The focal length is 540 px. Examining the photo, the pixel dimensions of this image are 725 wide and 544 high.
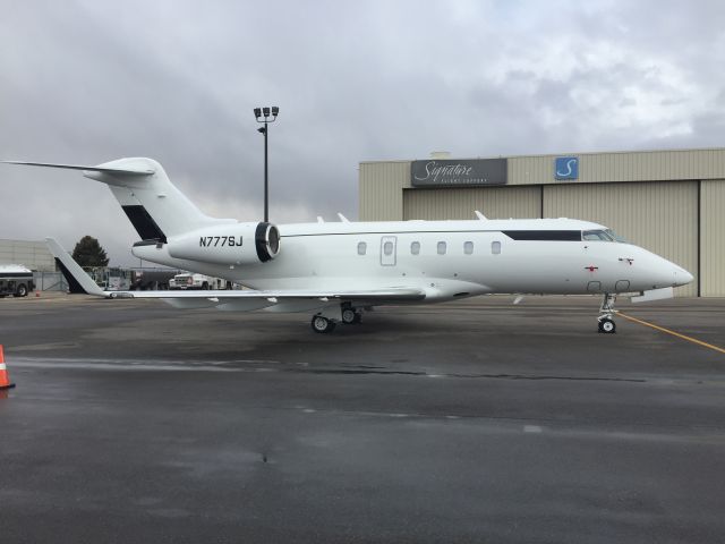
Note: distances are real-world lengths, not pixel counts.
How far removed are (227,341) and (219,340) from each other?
1.12 feet

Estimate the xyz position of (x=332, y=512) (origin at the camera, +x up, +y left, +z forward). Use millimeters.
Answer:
(-1666, 208, 3758)

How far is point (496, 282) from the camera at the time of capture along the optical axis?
1446 cm

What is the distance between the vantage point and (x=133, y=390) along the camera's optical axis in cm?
773

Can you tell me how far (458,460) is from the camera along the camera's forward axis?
477cm

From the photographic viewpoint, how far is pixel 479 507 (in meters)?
3.83

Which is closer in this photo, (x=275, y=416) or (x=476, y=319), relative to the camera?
(x=275, y=416)

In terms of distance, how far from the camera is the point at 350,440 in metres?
5.38

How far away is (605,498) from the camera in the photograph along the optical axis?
13.0 ft

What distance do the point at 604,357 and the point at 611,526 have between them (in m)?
7.59

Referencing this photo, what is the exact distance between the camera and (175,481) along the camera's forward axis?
4.35 m

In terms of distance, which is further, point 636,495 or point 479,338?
point 479,338

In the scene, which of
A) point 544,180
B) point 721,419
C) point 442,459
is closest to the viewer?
point 442,459

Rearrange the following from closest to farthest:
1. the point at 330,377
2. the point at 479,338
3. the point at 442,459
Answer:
the point at 442,459 < the point at 330,377 < the point at 479,338

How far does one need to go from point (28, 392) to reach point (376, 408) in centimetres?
496

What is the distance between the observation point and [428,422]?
19.7 ft

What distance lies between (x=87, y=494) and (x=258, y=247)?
11.4 metres

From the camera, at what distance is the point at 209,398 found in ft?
23.6

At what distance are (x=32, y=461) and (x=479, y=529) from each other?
12.8 feet

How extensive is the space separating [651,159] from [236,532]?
38427 millimetres

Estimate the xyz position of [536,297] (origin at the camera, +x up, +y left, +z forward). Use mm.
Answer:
(-1700, -11597, 36219)

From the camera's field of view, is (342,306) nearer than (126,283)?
Yes

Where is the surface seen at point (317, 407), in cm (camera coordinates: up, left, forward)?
(-166, 55, 668)
